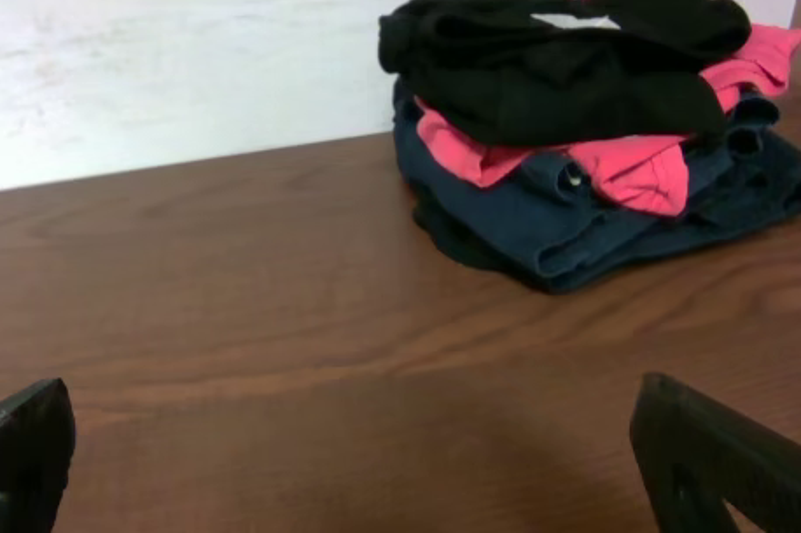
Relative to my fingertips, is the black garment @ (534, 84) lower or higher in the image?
Higher.
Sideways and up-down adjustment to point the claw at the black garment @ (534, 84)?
Right 4.3in / up 0.1in.
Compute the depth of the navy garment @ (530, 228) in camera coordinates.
13.7in.
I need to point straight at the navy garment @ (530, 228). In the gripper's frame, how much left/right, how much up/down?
Right 4.3in / down 3.1in.
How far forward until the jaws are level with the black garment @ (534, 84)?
10.6in.
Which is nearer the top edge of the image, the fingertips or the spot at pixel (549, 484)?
The fingertips.
